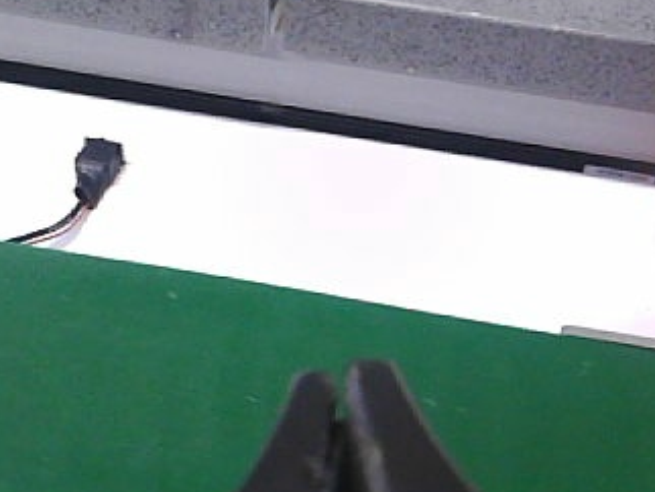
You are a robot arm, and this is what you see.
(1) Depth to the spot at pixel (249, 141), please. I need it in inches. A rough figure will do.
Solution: 22 in
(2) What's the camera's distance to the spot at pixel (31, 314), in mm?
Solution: 371 mm
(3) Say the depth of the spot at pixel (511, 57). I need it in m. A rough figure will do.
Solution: 0.49 m
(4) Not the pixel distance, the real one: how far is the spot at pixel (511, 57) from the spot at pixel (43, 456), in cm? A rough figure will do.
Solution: 29 cm
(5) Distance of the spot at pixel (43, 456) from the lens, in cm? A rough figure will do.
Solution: 33 cm
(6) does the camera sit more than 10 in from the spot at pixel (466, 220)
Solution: Yes
